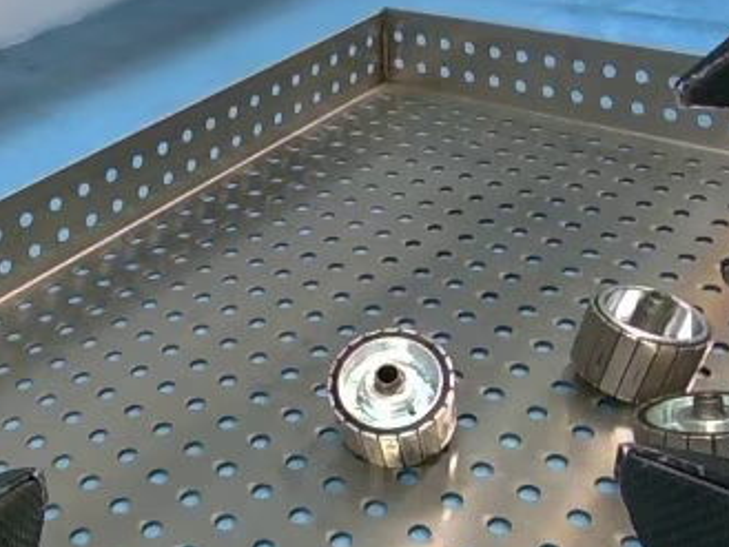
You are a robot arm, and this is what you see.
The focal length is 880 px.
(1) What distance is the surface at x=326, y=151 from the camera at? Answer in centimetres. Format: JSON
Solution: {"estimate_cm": 42.8}
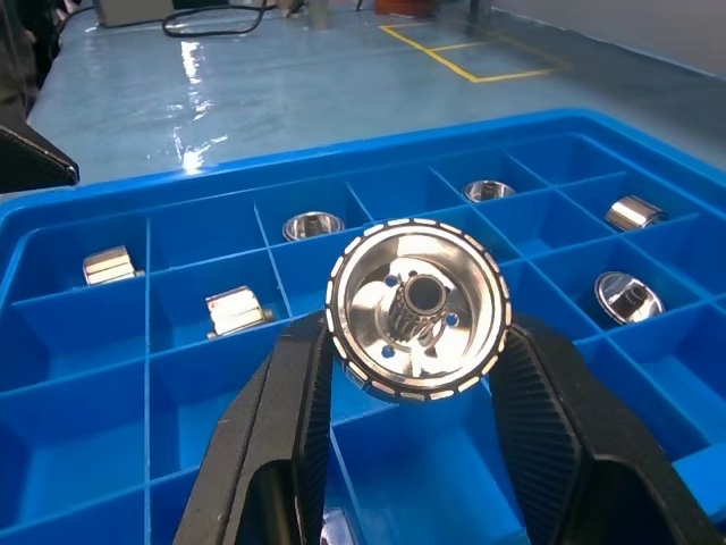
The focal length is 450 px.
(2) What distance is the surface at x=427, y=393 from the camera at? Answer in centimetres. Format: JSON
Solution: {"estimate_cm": 7.9}
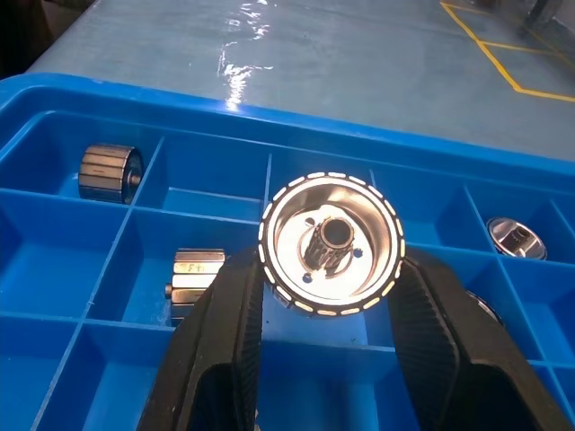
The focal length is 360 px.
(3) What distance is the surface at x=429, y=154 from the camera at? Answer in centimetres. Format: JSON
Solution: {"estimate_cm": 17.8}
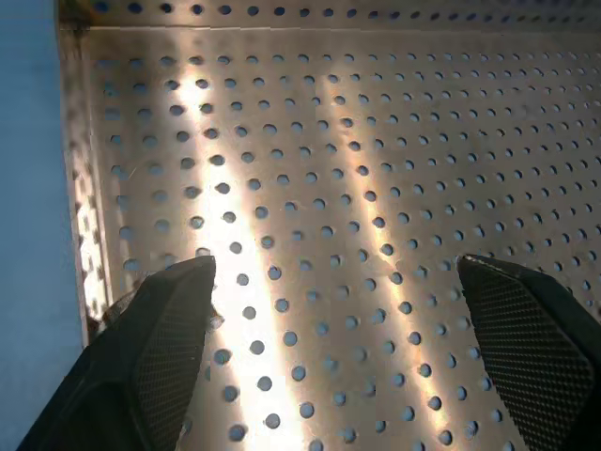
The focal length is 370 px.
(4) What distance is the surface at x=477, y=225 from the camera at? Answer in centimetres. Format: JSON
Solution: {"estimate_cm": 22.8}
